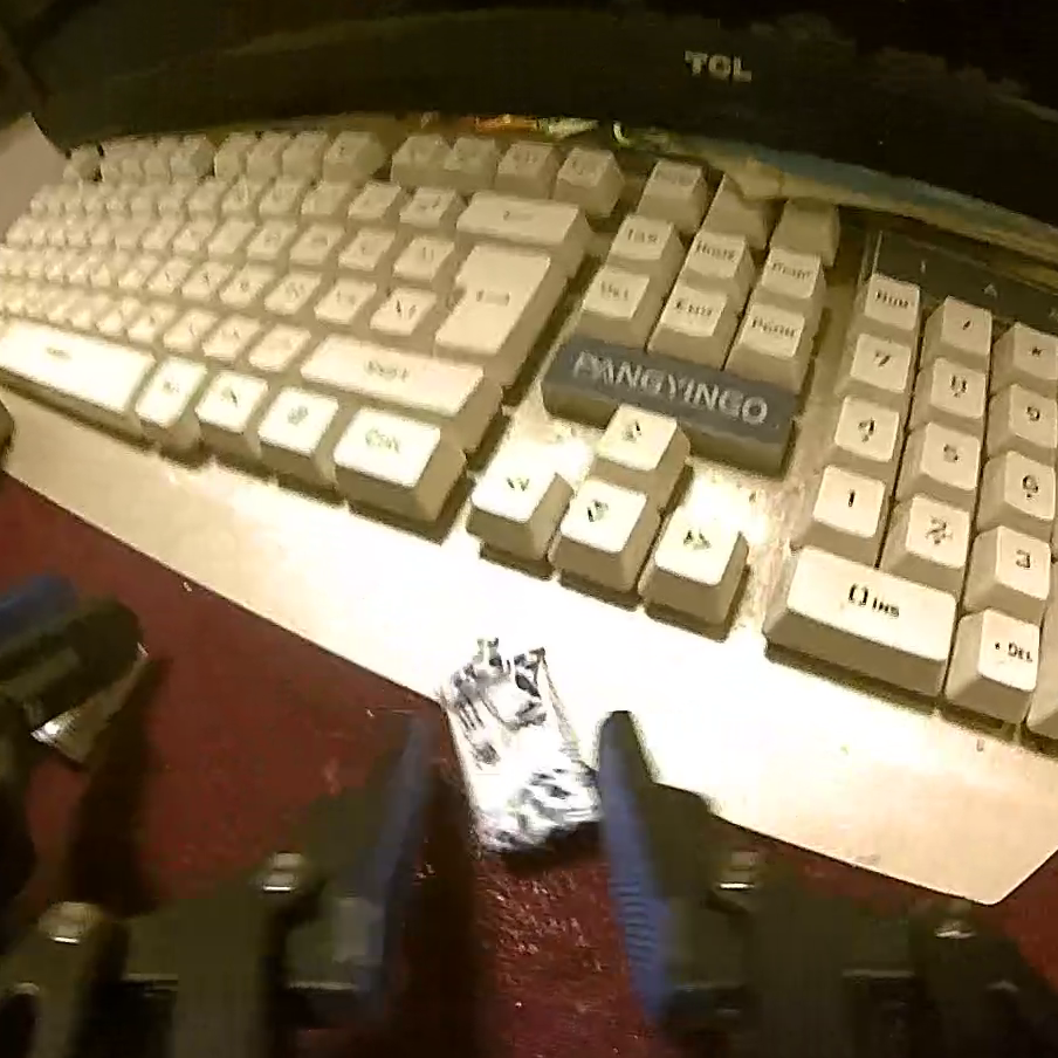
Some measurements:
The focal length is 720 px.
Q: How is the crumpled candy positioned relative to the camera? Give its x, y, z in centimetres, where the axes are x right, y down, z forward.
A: (0.1, 3.4, 11.3)
